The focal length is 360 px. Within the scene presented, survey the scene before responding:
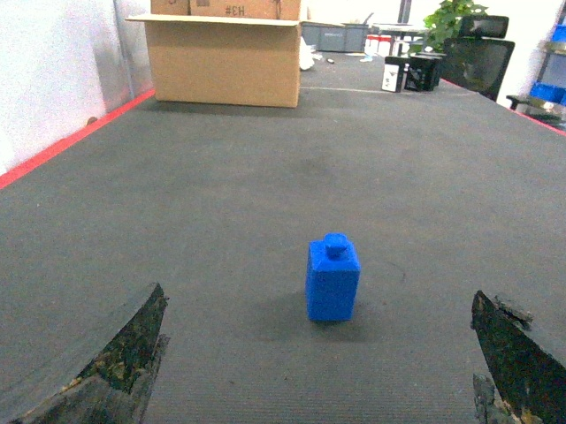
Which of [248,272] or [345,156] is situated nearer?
[248,272]

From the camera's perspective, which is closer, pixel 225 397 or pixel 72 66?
pixel 225 397

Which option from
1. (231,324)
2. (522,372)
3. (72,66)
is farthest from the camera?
(72,66)

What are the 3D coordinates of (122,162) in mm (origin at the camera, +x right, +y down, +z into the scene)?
(-336, -117, 711)

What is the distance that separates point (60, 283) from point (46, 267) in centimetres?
4.3

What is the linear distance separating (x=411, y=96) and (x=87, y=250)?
4.331 feet

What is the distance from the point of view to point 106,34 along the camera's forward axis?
100.6cm

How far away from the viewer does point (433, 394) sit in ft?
1.001

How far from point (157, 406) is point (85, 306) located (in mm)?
152

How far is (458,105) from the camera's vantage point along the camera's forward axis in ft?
4.304

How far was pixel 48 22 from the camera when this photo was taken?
770 mm

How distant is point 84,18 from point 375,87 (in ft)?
3.584

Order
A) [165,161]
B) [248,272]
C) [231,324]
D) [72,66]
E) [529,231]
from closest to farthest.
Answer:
[231,324], [248,272], [529,231], [165,161], [72,66]

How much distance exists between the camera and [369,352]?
339 mm

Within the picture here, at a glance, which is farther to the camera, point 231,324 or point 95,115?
point 95,115

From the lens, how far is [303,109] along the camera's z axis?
44.74 inches

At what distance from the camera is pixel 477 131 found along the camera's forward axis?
3.348ft

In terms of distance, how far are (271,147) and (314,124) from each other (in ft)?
0.733

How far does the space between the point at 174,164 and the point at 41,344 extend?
17.39 inches

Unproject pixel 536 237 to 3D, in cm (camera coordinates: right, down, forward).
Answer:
(36.3, 2.3, 52.6)

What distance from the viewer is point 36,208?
547 mm

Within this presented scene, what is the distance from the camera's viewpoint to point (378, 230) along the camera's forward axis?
522 millimetres

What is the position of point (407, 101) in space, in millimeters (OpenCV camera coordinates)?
(436, -454, 1338)
